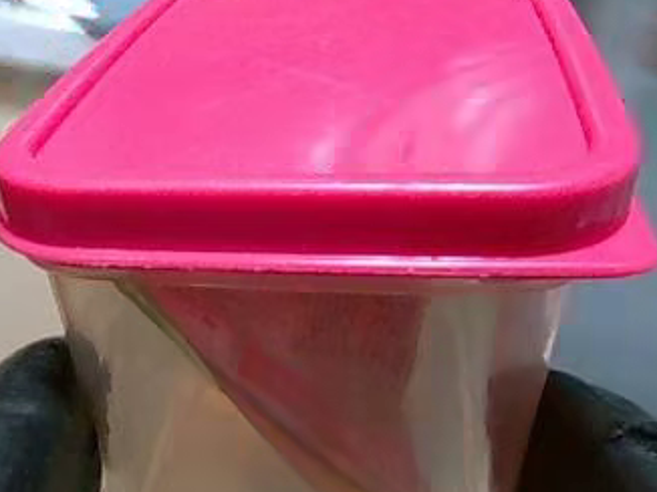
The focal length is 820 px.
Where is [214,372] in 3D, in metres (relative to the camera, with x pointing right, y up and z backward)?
(-0.013, -0.014, -0.088)

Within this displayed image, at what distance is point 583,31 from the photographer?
109 millimetres

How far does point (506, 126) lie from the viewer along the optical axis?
8.2cm

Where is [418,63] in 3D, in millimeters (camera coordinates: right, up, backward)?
(11, 23, -108)

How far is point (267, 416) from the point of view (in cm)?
9.2

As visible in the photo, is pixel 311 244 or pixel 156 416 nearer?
pixel 311 244

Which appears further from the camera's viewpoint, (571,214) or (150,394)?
(150,394)

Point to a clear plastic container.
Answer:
(309,365)

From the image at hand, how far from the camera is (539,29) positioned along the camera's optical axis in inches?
4.42

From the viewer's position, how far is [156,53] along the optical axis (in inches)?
4.72

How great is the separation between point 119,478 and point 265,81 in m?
0.05

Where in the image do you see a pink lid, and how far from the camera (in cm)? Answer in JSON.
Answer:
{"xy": [329, 91], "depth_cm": 10.0}

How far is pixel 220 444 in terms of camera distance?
0.10m

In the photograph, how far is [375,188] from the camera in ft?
0.23

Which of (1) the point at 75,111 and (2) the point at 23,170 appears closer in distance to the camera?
(2) the point at 23,170

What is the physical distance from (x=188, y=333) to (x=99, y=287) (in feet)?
0.03

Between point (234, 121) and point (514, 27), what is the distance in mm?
45

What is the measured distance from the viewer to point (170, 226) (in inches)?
2.88
